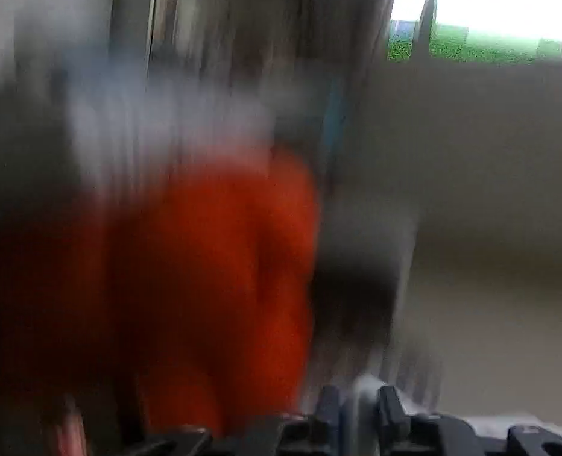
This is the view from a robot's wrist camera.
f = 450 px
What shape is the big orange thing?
It is a bulky, rounded shape with blurred edges.
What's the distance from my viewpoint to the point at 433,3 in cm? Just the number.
176.5
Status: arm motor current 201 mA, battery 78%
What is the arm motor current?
201 mA
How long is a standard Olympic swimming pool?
A standard Olympic swimming pool is 50 metres long.
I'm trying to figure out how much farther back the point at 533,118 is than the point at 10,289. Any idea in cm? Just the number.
137.2
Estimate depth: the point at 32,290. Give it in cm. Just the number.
34.5
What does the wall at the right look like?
It looks plain and grey, with no clear pattern on it.
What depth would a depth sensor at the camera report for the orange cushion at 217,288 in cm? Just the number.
35.8
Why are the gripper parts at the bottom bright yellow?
They aren't yellow; they're black or dark grey.
